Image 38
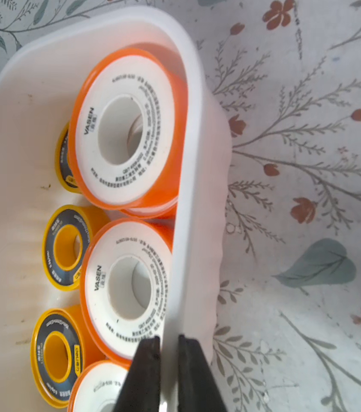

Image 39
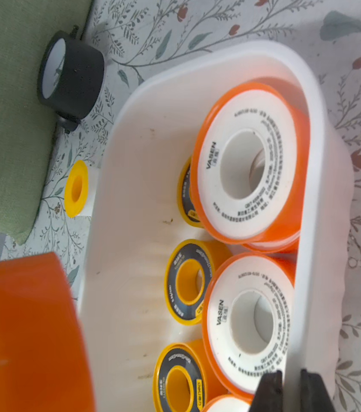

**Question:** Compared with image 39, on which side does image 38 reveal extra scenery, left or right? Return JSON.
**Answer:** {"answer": "right"}

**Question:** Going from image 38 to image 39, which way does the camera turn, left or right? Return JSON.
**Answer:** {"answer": "left"}

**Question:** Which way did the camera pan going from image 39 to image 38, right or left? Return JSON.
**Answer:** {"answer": "right"}

